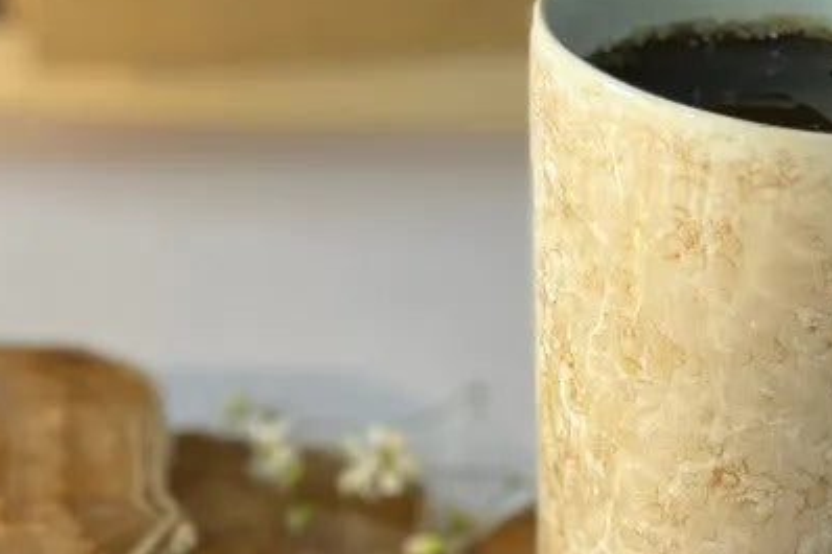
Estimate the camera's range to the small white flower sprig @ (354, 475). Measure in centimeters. 58.9 cm
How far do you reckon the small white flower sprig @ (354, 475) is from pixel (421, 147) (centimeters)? 16.4 cm
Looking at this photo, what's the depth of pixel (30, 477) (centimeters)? 56.4 cm
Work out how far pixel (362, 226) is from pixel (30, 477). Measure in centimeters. 15.6 cm
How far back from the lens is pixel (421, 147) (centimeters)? 73.7 cm
